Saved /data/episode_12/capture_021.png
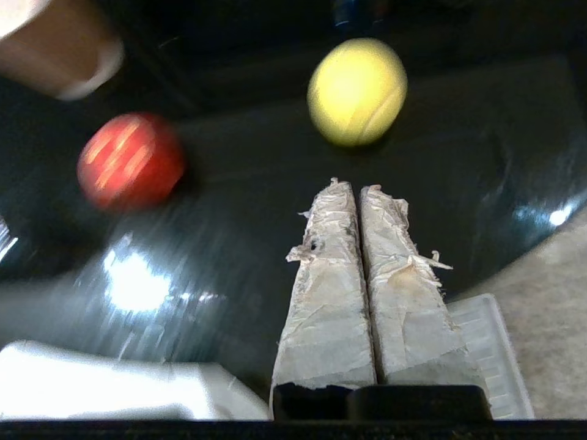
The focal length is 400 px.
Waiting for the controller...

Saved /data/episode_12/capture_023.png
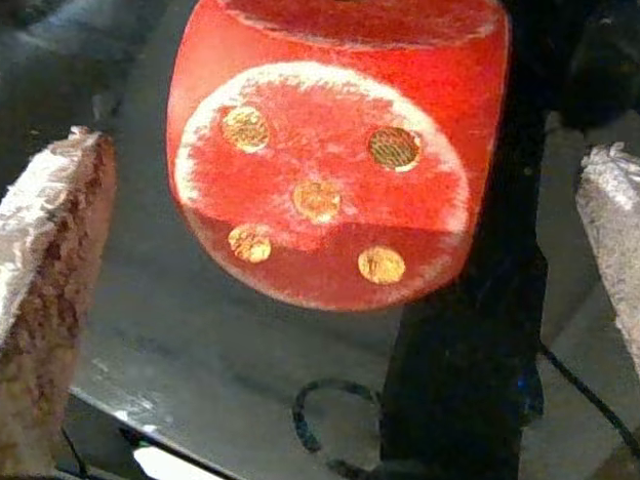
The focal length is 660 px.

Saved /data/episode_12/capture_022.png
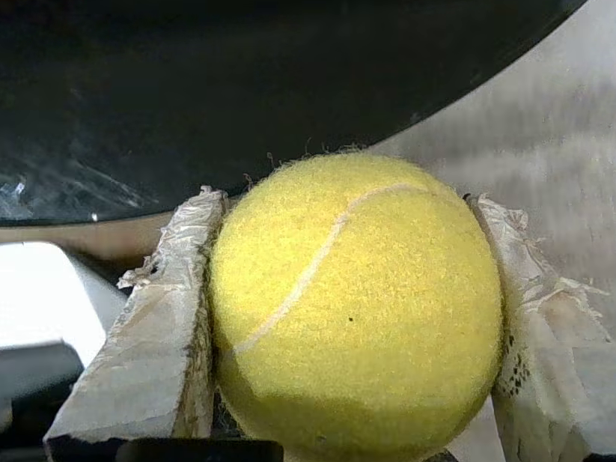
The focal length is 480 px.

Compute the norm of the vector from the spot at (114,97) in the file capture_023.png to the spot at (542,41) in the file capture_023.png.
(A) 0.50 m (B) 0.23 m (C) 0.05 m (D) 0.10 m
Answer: D
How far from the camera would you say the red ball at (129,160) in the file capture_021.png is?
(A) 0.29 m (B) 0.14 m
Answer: A
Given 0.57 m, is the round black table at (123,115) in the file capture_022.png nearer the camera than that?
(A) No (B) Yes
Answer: B
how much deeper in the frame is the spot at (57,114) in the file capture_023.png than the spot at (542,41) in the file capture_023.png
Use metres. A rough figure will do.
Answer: 0.03 m
